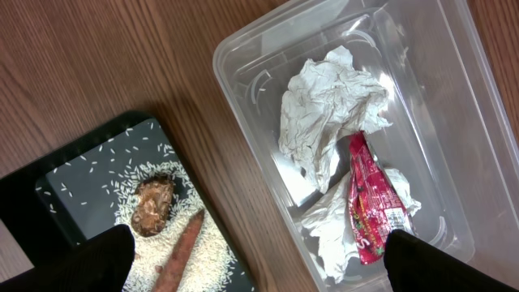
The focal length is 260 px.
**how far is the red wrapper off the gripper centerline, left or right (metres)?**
Right 0.120 m.

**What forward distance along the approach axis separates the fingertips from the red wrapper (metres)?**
0.146 m.

